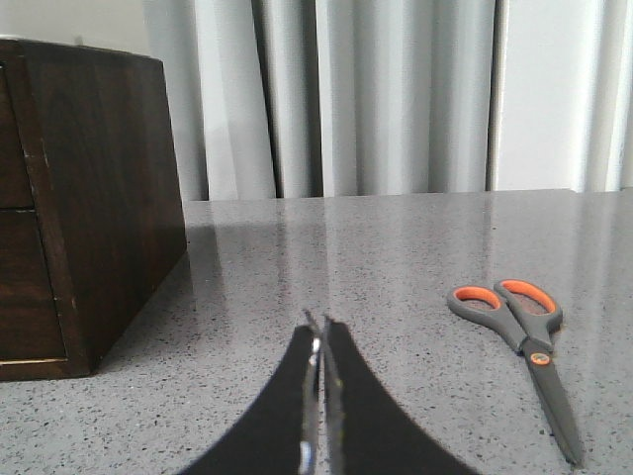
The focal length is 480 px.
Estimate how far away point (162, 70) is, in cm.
48.5
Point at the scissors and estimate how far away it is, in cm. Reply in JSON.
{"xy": [524, 346], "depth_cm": 31.6}
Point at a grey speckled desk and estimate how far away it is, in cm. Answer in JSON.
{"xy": [396, 257], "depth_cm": 49.9}
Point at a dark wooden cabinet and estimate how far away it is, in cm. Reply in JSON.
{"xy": [90, 198], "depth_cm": 32.3}
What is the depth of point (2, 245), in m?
0.289
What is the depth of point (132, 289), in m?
0.387
